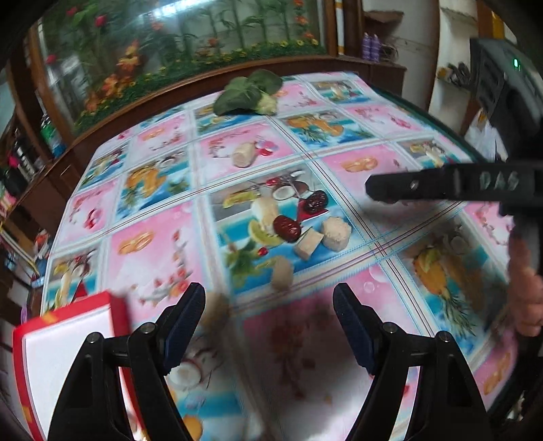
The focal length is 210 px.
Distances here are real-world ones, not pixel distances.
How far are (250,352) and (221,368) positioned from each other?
2.6 centimetres

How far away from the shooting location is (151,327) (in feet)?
0.228

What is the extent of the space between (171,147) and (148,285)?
0.859ft

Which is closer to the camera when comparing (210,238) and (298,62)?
(210,238)

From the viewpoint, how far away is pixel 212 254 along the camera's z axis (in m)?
0.188

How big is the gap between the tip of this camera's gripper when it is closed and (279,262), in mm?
45

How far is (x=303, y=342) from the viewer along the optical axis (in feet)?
0.443

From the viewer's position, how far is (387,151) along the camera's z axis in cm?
25.8

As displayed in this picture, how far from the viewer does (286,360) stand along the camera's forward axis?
0.128 m

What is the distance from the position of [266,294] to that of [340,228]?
8.1 cm

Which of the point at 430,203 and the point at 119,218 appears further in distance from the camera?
the point at 119,218

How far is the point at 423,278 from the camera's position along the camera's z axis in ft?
0.483

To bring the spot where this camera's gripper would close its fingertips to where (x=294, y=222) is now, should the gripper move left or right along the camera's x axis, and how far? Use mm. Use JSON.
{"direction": "right", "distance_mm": 22}

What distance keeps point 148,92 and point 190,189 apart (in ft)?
3.669

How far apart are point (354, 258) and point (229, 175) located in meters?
0.177

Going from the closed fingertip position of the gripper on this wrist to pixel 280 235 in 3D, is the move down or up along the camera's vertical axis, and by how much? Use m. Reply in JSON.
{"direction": "up", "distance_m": 0.030}

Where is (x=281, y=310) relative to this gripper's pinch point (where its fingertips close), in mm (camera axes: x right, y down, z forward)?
(9, 27, 21)

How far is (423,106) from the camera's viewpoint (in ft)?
3.470

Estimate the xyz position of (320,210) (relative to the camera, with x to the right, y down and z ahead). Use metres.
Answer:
(0.051, -0.019, 0.204)

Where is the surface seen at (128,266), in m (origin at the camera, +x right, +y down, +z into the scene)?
(-0.154, 0.041, 0.190)

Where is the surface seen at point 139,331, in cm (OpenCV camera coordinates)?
(-5.3, 4.2, 6.5)

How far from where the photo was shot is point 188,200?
0.773 ft

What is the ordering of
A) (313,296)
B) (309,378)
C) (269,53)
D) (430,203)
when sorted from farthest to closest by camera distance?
(269,53), (430,203), (313,296), (309,378)

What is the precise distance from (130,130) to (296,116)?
0.421m

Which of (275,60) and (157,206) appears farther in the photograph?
(275,60)

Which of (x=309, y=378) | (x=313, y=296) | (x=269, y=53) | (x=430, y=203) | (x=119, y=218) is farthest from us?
(x=269, y=53)

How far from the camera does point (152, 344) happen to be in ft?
0.208
